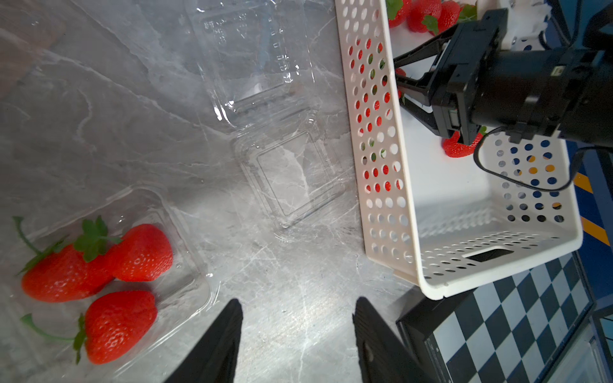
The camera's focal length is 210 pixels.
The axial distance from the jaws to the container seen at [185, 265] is 0.078 m.
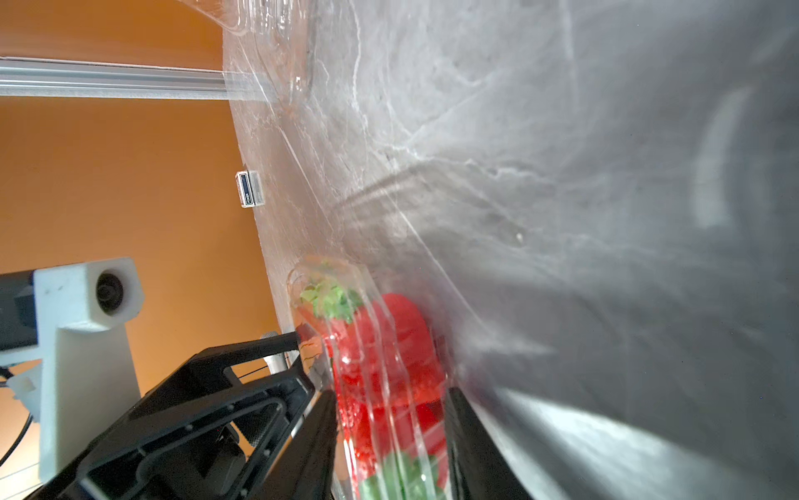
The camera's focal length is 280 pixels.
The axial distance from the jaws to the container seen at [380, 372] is 0.012 m.
